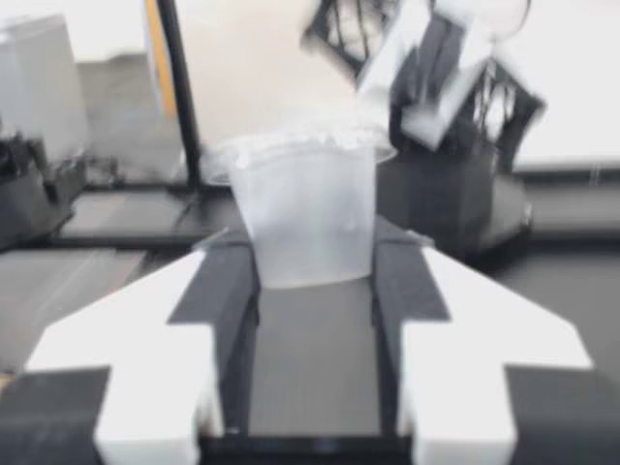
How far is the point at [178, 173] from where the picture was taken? Roughly 909 mm.
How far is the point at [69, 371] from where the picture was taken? Roughly 64 mm.
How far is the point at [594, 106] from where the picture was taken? Roughly 875 mm.
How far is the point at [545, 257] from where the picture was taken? Roughly 619 mm.
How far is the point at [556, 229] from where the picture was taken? Roughly 620 mm.
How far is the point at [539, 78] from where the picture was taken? Roughly 877 mm.
